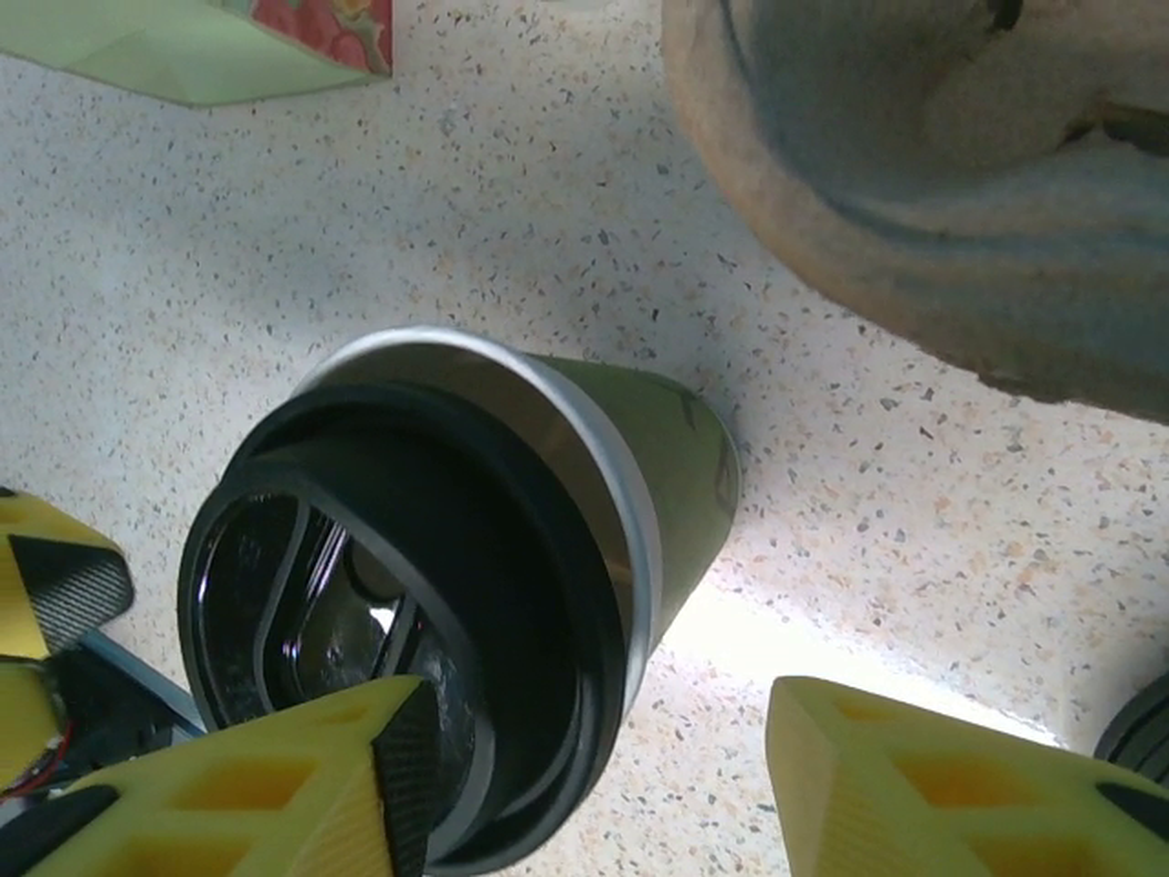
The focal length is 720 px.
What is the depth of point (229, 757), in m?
0.070
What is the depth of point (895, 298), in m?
0.066
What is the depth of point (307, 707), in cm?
8.0
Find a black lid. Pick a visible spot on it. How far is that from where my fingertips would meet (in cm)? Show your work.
Where the fingertips would meet: at (597, 711), depth ≈ 9.3 cm
Black lid: at (388, 503), depth ≈ 10.1 cm
Forward = object depth - fingertip depth = 10.1 - 9.3 = 0.8 cm
Right of the fingertips ≈ -3.0 cm
Down from the fingertips ≈ -2.6 cm
Distance = √(forward² + right² + down²) = √(0.8² + (-3.0)² + (-2.6)²) = 4.0 cm
